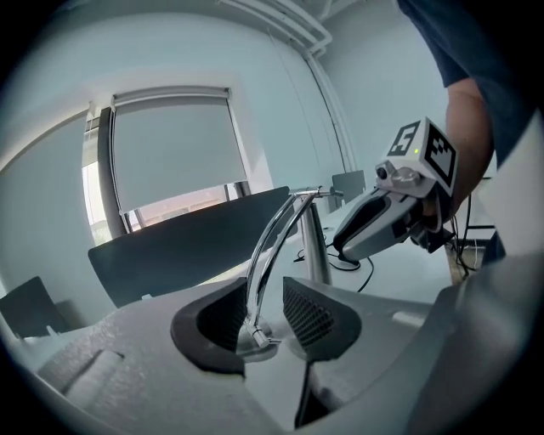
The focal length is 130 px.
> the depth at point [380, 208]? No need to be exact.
15 cm
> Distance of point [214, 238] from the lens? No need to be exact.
41 cm
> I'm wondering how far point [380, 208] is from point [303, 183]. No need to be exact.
68 cm
